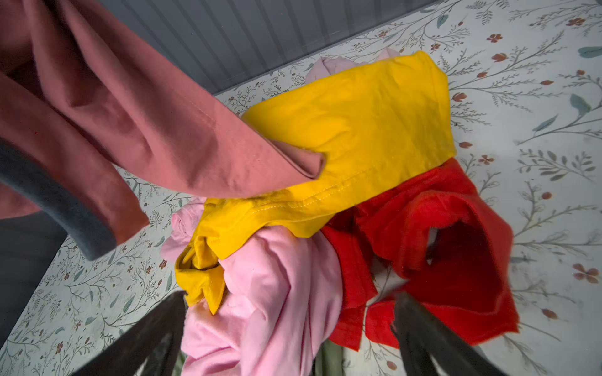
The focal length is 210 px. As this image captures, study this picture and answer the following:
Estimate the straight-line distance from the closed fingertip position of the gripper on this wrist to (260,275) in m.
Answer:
0.08

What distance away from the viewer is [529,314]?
0.17m

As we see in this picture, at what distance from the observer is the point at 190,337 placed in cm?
22.0

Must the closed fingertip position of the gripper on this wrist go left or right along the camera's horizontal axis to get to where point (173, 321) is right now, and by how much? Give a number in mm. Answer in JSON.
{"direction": "left", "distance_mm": 44}

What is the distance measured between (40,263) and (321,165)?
83.5 centimetres

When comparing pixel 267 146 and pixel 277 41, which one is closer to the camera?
pixel 267 146

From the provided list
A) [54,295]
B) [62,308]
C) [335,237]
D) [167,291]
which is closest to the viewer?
[335,237]

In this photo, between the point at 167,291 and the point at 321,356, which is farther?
the point at 167,291

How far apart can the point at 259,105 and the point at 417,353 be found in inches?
9.11

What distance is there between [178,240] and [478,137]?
0.45 meters

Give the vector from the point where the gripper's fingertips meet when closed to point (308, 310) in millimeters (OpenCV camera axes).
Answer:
(16, 45, 74)

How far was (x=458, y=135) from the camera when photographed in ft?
0.85

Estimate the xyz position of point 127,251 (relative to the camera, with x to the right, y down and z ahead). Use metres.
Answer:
(-0.339, 0.133, 0.440)

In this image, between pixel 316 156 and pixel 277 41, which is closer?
pixel 316 156

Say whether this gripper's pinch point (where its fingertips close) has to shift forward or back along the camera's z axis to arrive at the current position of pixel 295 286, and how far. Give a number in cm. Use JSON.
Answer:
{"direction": "forward", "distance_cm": 6.5}

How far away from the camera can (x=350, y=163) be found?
17.3cm

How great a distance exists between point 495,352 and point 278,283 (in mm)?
182

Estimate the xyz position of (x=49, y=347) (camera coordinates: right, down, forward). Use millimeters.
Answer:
(-465, 298, 406)

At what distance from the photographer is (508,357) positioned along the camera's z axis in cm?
16.4

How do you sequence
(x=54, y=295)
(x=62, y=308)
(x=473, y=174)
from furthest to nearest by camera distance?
(x=54, y=295), (x=62, y=308), (x=473, y=174)

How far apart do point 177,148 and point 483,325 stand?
0.845 feet

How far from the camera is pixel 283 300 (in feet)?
0.51

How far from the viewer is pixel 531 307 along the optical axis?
0.561ft

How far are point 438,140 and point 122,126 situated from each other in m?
0.26

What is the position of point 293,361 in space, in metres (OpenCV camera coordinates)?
(0.003, 0.122, 0.154)

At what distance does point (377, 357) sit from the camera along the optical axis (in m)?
0.20

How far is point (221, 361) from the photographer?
19.9 centimetres
